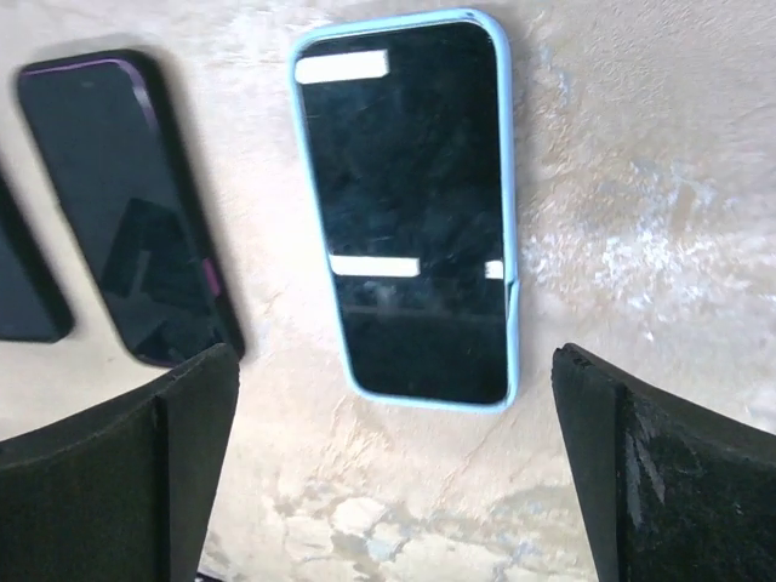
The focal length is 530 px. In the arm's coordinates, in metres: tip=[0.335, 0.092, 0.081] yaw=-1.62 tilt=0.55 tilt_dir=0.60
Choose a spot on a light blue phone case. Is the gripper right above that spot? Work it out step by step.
Light blue phone case: at (408, 23)
Spot straight below the gripper: (450, 276)
Error right in the picture ≈ -0.016 m
Error up in the picture ≈ 0.084 m
Picture right, in the arm's axes = (cos(yaw), sin(yaw)) = (cos(-1.62), sin(-1.62)) = (-0.049, -0.999)
Picture up, in the arm's axes = (-sin(yaw), cos(yaw)) = (0.999, -0.049)
Move = error right × picture right + error up × picture up = -0.016 × (-0.049, -0.999) + 0.084 × (0.999, -0.049) = (0.085, 0.012) m
Target = tip + move = (0.335, 0.092) + (0.085, 0.012) = (0.420, 0.104) m
Distance to move = √(0.085² + 0.012²) = 0.086 m
Lined up (within 0.02 m)? 0.086 ≥ 0.02, so no
